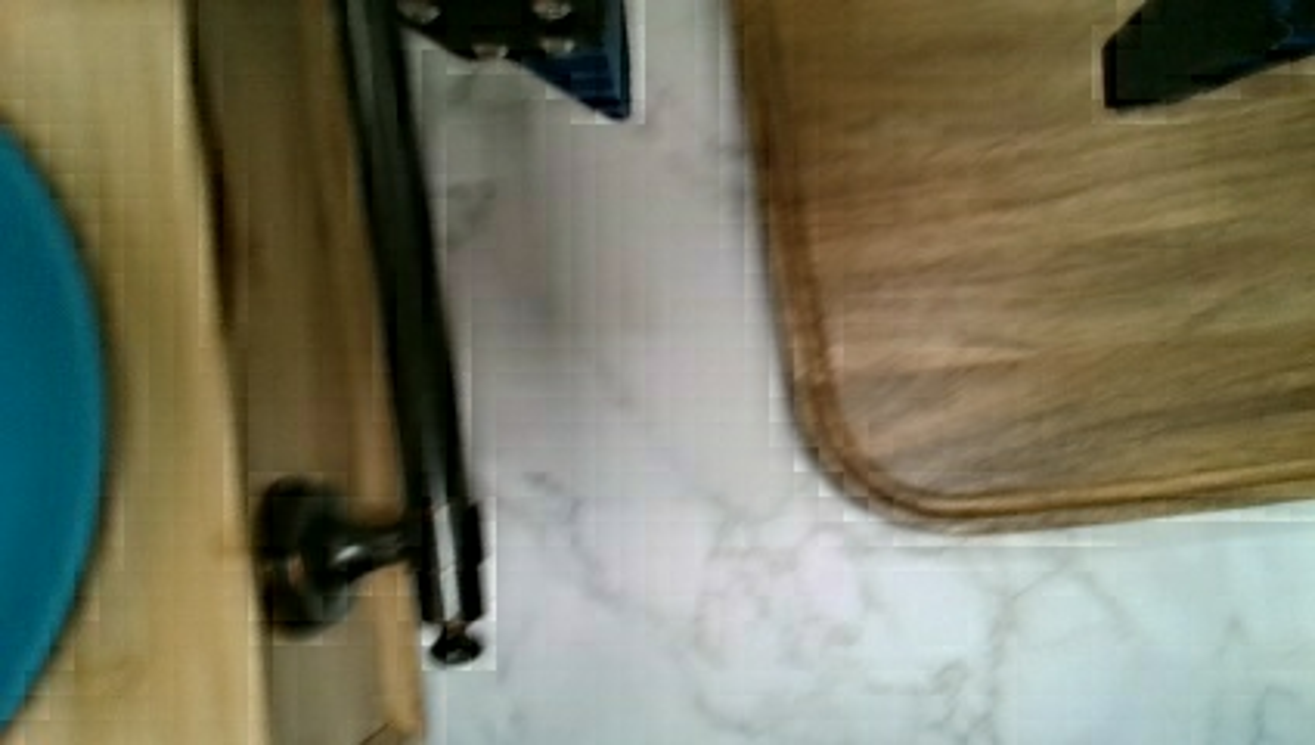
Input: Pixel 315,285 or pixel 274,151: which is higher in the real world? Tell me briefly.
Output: Pixel 274,151 is higher.
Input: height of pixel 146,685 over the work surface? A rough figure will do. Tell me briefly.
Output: It's 5 in up.
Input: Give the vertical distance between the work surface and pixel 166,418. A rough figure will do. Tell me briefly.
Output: It's 5 in up.
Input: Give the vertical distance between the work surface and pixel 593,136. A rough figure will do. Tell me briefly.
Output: Its height is 0 in.
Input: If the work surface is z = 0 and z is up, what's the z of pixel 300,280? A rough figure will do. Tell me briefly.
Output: It's 2 in up.
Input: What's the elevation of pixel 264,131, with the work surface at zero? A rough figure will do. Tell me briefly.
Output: Its height is 3 in.
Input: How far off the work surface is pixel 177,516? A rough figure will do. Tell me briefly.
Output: Its height is 5 in.
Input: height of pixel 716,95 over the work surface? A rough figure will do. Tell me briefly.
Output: It's 0 in up.
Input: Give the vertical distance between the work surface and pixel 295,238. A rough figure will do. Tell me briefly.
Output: It's 2 in up.
